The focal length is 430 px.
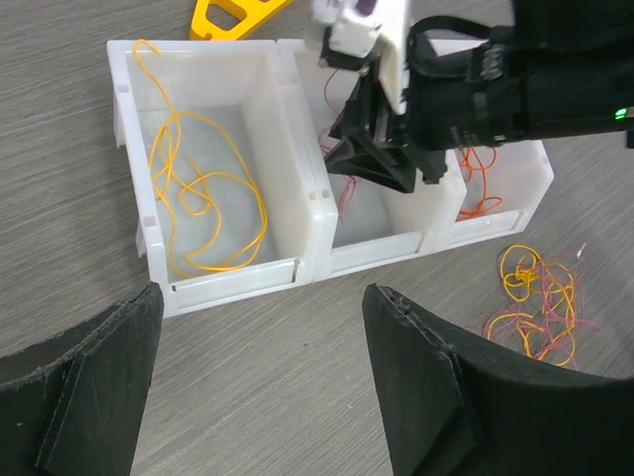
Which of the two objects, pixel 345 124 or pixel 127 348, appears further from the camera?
pixel 345 124

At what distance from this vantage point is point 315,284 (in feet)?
1.221

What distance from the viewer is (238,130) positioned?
14.58 inches

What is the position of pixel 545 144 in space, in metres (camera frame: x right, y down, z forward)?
(0.274, -0.113, 0.542)

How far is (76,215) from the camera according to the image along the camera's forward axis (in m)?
0.303

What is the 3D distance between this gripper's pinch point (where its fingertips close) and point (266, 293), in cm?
17.2

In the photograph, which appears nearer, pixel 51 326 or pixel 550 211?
pixel 51 326

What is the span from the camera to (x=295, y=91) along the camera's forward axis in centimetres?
31.5

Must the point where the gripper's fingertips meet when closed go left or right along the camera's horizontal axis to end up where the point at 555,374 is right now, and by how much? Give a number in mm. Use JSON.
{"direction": "right", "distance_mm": 55}

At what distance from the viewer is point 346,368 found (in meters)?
0.366

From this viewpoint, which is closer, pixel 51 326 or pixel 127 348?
pixel 127 348

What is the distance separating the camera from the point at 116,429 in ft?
0.322

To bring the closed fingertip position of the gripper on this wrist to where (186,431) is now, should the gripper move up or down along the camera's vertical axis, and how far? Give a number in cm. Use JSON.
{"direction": "down", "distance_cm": 12.2}

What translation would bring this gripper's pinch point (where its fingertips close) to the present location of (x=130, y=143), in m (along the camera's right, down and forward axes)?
(-0.098, -0.077, 0.105)

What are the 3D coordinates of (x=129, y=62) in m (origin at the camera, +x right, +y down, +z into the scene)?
(-0.124, -0.115, 0.271)

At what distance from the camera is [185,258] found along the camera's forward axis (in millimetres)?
325

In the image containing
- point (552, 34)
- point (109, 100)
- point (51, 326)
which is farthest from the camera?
point (109, 100)

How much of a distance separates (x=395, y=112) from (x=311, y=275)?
5.39 inches

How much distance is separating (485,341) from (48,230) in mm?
305

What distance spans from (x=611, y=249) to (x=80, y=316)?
58.4 cm

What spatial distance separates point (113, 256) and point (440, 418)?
0.928ft

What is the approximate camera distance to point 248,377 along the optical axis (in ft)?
1.082

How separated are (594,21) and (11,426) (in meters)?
0.236

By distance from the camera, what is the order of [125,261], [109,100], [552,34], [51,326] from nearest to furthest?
[552,34], [51,326], [125,261], [109,100]

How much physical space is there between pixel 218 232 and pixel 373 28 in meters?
0.200

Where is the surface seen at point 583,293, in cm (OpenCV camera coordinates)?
(29.9, 6.2, 50.9)

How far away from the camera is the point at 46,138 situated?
306mm
